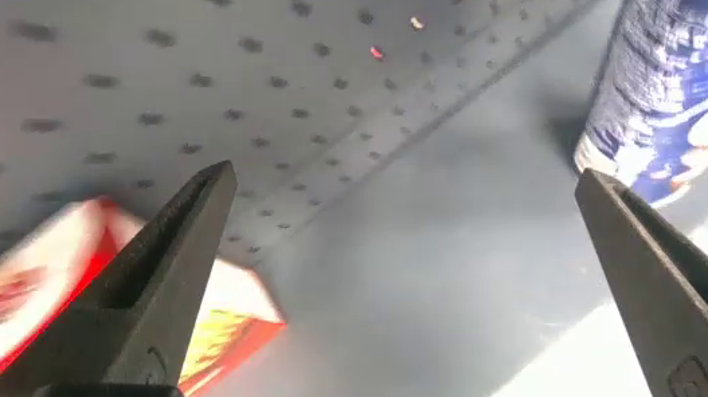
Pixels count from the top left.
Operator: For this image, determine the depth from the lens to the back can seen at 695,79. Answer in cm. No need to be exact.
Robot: 15 cm
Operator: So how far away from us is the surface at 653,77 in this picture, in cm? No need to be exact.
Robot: 16 cm
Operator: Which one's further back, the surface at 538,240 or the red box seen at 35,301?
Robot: the surface at 538,240
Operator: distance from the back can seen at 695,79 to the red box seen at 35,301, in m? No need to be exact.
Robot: 0.24 m
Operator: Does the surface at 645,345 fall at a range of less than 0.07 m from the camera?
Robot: no
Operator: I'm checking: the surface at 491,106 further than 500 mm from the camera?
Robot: no
